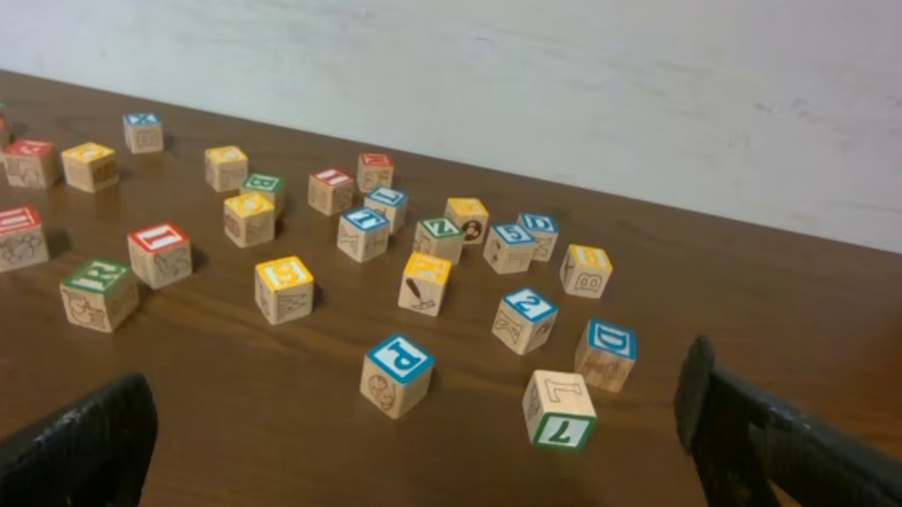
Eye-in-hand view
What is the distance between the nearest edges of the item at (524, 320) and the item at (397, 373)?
about 3 inches
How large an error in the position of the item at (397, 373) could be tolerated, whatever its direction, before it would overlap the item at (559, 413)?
about 2 inches
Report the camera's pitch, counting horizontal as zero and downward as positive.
about 33 degrees
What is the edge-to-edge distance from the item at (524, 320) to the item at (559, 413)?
about 2 inches
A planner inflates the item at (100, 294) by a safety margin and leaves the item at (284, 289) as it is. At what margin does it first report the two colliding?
about 3 inches
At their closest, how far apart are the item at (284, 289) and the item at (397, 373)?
about 3 inches
